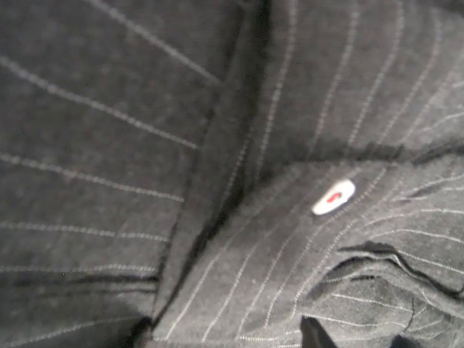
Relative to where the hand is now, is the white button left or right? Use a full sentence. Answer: To bring the tool in line with the white button, nudge it right.
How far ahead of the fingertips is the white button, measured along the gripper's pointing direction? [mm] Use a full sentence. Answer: The forward offset of the white button from the gripper's fingertips along the approach axis is 8 mm.
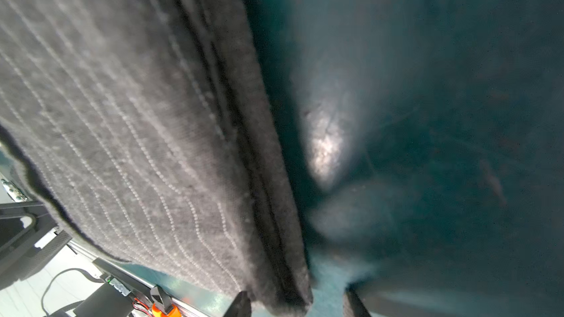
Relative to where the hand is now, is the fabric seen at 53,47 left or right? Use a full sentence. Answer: To bring the tool in line with the fabric seen at 53,47, nudge it left.
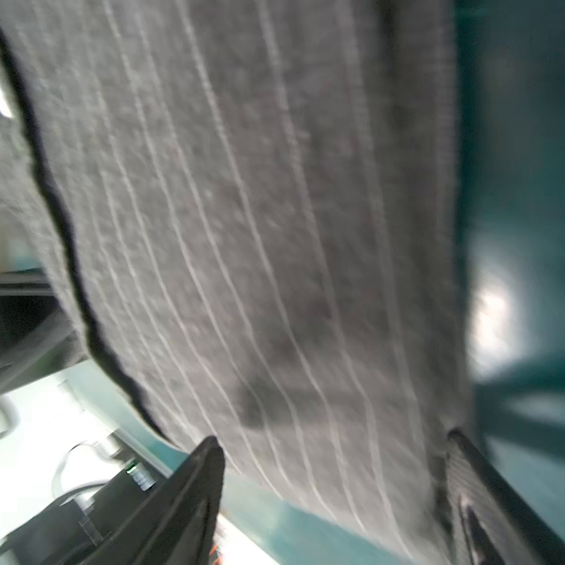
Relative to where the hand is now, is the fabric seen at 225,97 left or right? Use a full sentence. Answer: To bring the tool in line with the fabric seen at 225,97, nudge it left.
